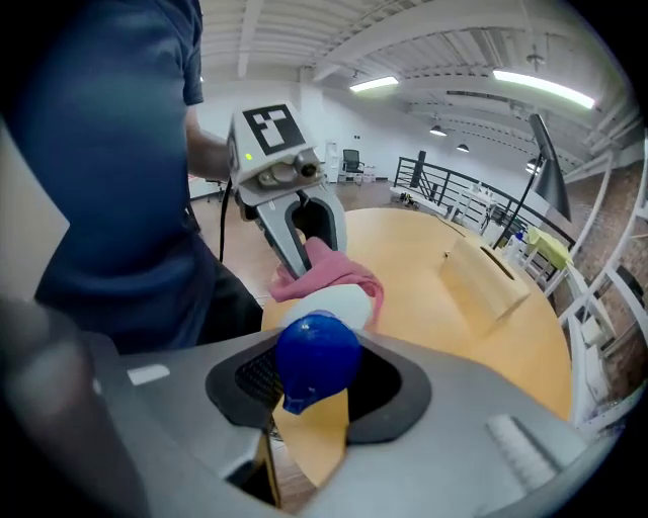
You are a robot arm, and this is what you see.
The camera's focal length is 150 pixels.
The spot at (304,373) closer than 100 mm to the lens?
yes
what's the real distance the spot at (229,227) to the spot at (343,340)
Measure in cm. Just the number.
253.8
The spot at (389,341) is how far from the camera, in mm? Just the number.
79
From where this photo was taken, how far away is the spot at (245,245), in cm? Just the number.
177.3
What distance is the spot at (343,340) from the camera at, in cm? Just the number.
7.4
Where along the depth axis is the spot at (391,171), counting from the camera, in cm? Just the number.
435.7
